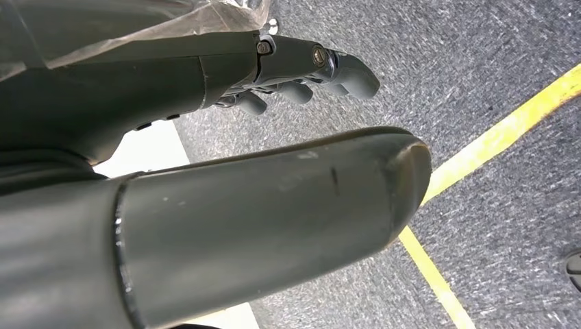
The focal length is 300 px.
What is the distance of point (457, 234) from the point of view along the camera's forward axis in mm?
537

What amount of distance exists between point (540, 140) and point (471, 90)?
0.125 m

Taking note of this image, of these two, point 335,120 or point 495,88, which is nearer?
point 495,88

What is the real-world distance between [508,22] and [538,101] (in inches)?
4.96

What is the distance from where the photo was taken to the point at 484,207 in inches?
19.64

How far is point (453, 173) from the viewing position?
0.525 meters

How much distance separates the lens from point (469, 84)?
491mm

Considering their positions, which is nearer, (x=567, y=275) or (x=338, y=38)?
(x=567, y=275)

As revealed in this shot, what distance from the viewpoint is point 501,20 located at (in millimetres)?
446

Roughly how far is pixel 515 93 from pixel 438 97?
0.372ft

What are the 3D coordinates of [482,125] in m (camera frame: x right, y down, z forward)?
(0.318, -0.061, 0.486)

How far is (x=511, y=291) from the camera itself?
1.608ft

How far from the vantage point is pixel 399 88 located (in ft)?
1.883

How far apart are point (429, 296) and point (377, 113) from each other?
38.0 cm

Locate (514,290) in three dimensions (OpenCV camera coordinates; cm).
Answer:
(37.2, 21.3, 48.6)

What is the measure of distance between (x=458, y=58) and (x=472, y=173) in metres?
0.197

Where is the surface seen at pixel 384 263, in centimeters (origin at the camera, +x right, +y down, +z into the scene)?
(20.1, 21.9, 63.7)

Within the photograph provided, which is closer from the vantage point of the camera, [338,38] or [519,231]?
[519,231]

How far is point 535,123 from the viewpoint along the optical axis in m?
0.432

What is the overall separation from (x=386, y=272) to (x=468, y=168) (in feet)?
0.925

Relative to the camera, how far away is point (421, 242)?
23.05 inches
